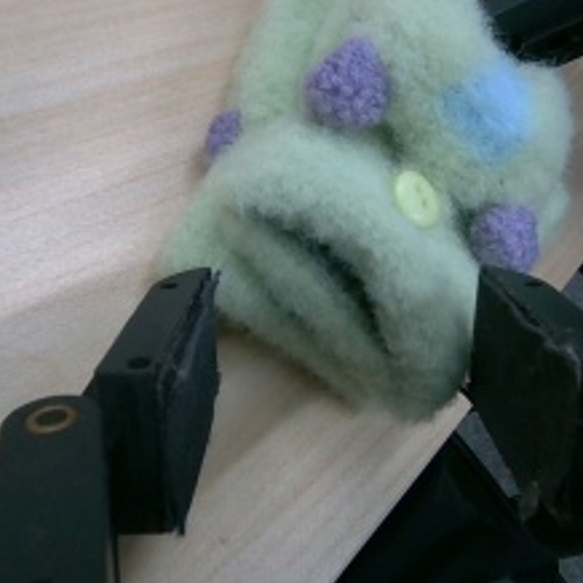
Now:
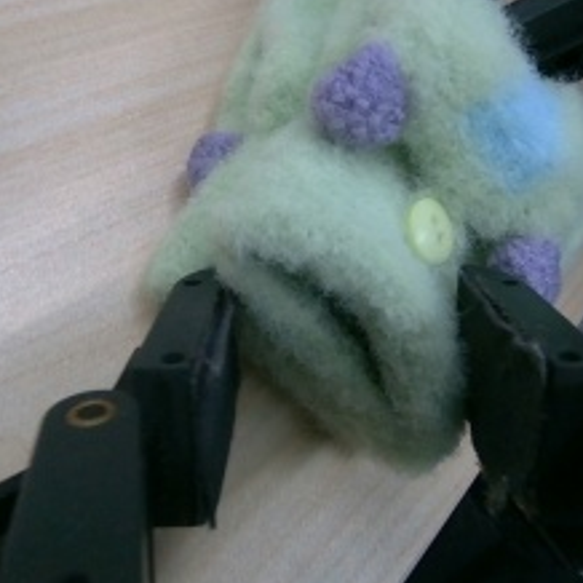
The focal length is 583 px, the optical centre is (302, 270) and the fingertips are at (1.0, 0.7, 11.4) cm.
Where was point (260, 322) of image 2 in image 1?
[263, 280]
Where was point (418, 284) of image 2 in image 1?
[409, 234]
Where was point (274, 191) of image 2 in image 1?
[269, 159]
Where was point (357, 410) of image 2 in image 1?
[353, 359]
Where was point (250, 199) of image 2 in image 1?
[249, 166]
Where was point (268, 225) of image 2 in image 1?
[265, 185]
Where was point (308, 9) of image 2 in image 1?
[309, 2]
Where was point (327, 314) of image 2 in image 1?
[323, 268]
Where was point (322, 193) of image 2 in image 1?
[311, 160]
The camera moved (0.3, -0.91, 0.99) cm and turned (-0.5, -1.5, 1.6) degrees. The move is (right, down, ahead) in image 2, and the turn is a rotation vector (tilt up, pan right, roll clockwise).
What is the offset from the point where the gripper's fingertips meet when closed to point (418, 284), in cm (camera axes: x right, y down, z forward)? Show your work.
Match in image 1: (409, 234)
Lens distortion: small
With the camera's turn undone = (409, 234) rotated by (0.5, 1.5, -1.6) degrees = (424, 225)
Disparity in y = 225 - 284 = -59 px
Pixels from centre = 225 - 270 = -45 px
Depth = (focal length · move down - pixels from centre · move ahead) / disparity = (583 · (-0.91) - (-45) · 0.99) / (-59) = (-530.53 - (-44.55)) / (-59) = -485.98 / (-59) = 8.2 cm
Right of the camera = (x - centre x) · depth / focal length = (418 - 302) · 8.2 / 583 = 1.6 cm
Down from the camera = (y - centre y) · depth / focal length = (284 - 270) · 8.2 / 583 = 0.2 cm
Offset = (right, down, depth) - fingertips = (1.6, 0.2, 8.2) - (1.0, 0.7, 11.4) = (0.6, -0.5, -3.2) cm
If I closed now, would that point be between the fingertips? maybe
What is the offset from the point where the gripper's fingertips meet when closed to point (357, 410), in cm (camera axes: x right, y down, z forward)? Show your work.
Match in image 1: (353, 359)
Lens distortion: small
With the camera's turn undone = (353, 359) rotated by (0.5, 1.5, -1.6) degrees = (371, 352)
Disparity in y = 352 - 410 = -58 px
Pixels from centre = 352 - 270 = 82 px
Depth = (focal length · move down - pixels from centre · move ahead) / disparity = (583 · (-0.91) - 82 · 0.99) / (-58) = (-530.53 - 81.18) / (-58) = -611.71 / (-58) = 10.5 cm
Right of the camera = (x - centre x) · depth / focal length = (357 - 302) · 10.5 / 583 = 1.0 cm
Down from the camera = (y - centre y) · depth / focal length = (410 - 270) · 10.5 / 583 = 2.5 cm
Offset = (right, down, depth) - fingertips = (1.0, 2.5, 10.5) - (1.0, 0.7, 11.4) = (0.0, 1.8, -0.9) cm
If I closed now, would that point be between the fingertips? maybe
